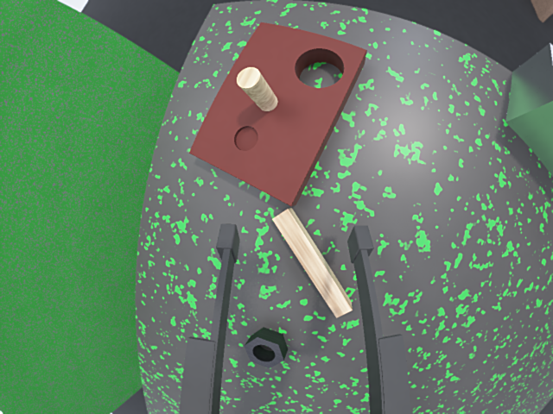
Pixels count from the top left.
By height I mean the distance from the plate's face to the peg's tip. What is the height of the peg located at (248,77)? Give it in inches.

1.8

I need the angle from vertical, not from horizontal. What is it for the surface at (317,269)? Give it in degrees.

90

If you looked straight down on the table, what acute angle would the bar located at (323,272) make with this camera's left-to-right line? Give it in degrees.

56

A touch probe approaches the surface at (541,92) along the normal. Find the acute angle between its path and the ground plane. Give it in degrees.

0

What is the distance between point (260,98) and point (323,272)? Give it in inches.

5.8

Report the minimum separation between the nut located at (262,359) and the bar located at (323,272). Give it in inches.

2.5

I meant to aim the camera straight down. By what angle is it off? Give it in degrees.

15

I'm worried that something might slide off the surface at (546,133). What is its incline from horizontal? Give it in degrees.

90

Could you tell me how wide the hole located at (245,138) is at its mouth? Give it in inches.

0.9

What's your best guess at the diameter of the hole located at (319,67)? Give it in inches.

1.7

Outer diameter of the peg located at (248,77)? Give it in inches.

0.7

